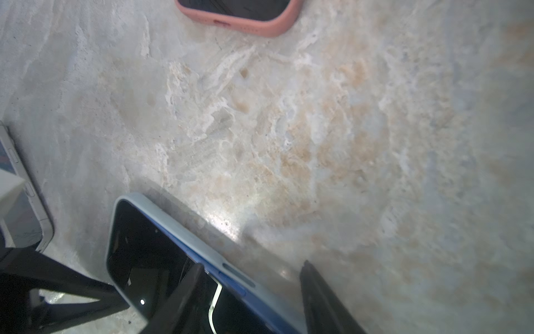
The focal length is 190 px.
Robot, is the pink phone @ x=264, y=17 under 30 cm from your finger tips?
yes

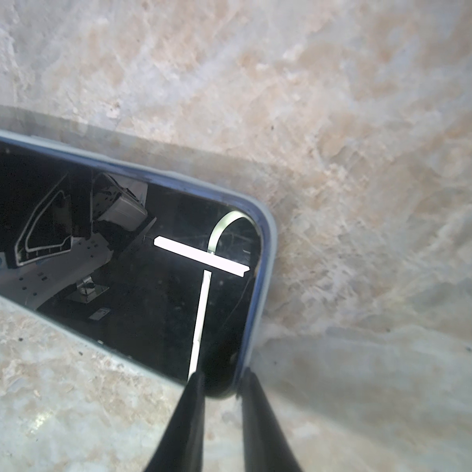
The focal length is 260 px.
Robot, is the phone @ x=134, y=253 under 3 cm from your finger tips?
no

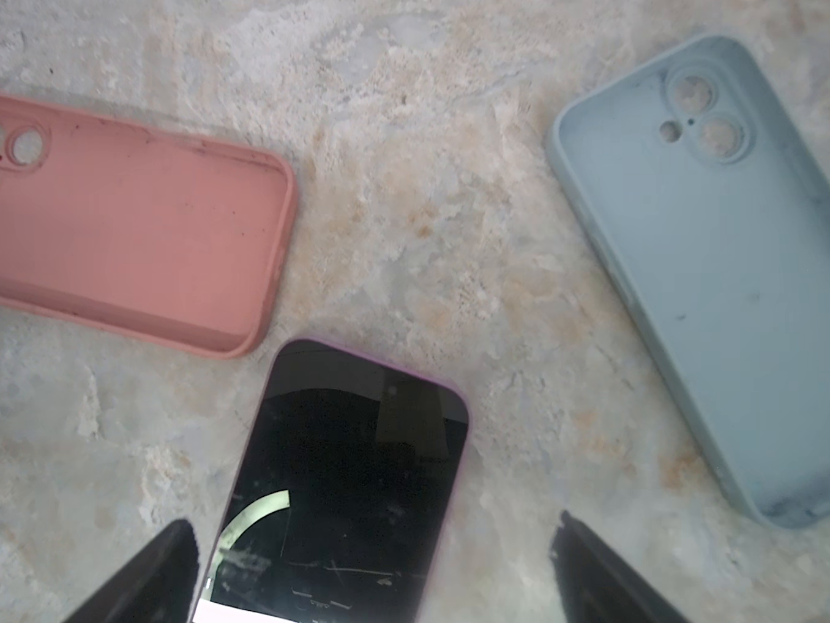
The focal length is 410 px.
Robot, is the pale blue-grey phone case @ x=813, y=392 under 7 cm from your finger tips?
no

